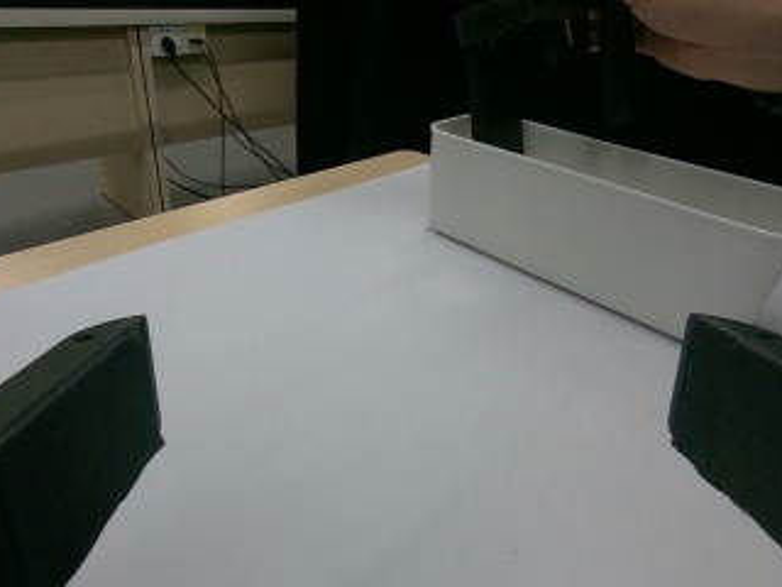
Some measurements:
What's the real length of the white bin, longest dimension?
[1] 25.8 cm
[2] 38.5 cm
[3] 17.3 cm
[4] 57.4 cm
1
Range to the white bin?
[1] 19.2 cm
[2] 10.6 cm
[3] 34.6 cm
3
